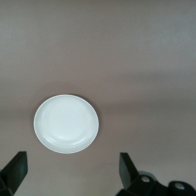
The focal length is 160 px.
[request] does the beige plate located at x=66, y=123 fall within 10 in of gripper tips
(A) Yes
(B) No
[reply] (B) No
